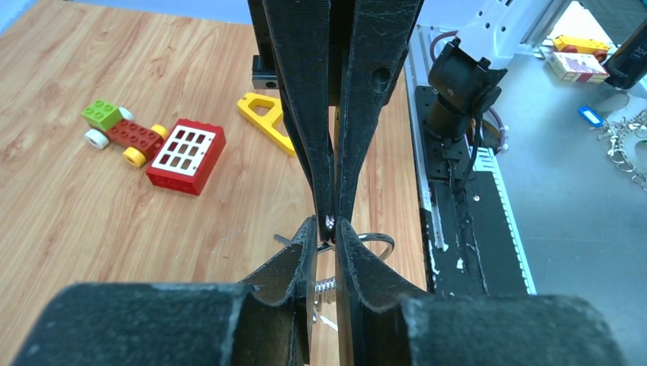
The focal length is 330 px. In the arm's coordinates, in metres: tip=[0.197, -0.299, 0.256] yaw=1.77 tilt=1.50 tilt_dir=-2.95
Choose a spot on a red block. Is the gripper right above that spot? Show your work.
Red block: at (178, 171)
Going straight down, the gripper lands at: (312, 333)
Error right in the picture: about -0.173 m
Error up in the picture: about 0.175 m
Picture right, in the arm's axes = (cos(yaw), sin(yaw)) = (cos(1.77), sin(1.77)) = (-0.198, 0.980)
Picture up, in the arm's axes = (-sin(yaw), cos(yaw)) = (-0.980, -0.198)
Move = error right * picture right + error up * picture up = -0.173 * (-0.198, 0.980) + 0.175 * (-0.980, -0.198) = (-0.137, -0.204) m
Goal = tip + move = (0.197, -0.299) + (-0.137, -0.204) = (0.060, -0.503) m
Distance to move = sqrt((-0.137)^2 + (-0.204)^2) = 0.246 m
Lined up (within 0.02 m)? 0.246 >= 0.02, so no
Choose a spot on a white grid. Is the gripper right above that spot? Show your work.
White grid: at (182, 142)
Going straight down, the gripper lands at: (312, 333)
Error right in the picture: about -0.179 m
Error up in the picture: about 0.220 m
Picture right, in the arm's axes = (cos(yaw), sin(yaw)) = (cos(1.77), sin(1.77)) = (-0.198, 0.980)
Picture up, in the arm's axes = (-sin(yaw), cos(yaw)) = (-0.980, -0.198)
Move = error right * picture right + error up * picture up = -0.179 * (-0.198, 0.980) + 0.220 * (-0.980, -0.198) = (-0.180, -0.219) m
Goal = tip + move = (0.197, -0.299) + (-0.180, -0.219) = (0.017, -0.518) m
Distance to move = sqrt((-0.180)^2 + (-0.219)^2) = 0.283 m
Lined up (within 0.02 m)? 0.283 >= 0.02, so no
